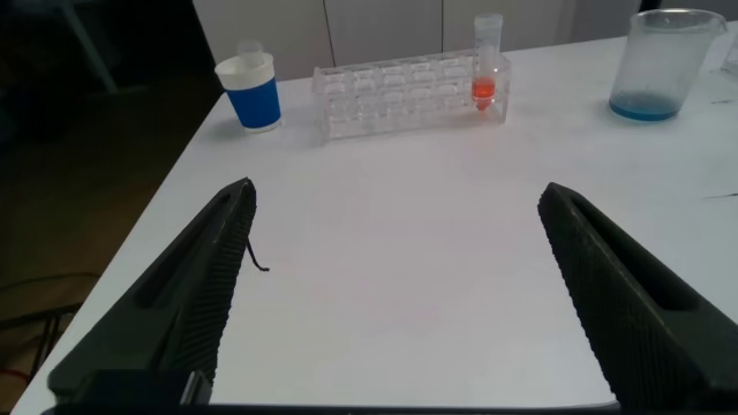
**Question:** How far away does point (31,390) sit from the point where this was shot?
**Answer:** The camera sees point (31,390) at a depth of 10.5in.

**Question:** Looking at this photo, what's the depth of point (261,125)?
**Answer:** In camera coordinates, point (261,125) has a depth of 20.7in.

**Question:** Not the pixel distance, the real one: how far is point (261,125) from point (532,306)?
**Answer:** In the real scene, point (261,125) and point (532,306) are separated by 16.2in, point to point.

